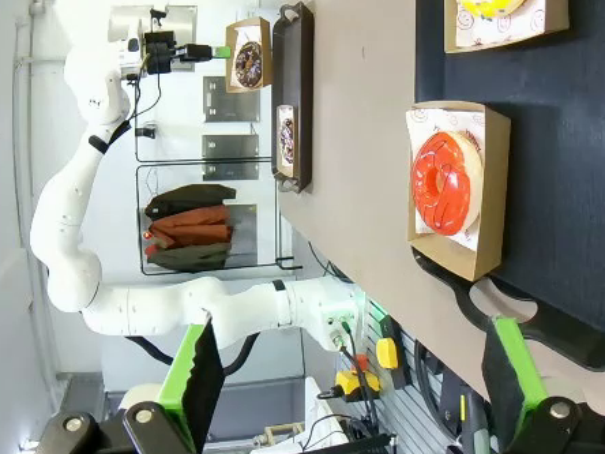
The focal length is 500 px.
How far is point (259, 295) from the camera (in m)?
1.109
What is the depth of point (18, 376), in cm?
303.6
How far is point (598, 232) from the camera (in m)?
0.305
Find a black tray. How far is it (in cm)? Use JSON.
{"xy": [301, 22], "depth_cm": 91.9}
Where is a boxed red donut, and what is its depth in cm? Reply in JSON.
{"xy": [458, 138], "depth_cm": 41.6}
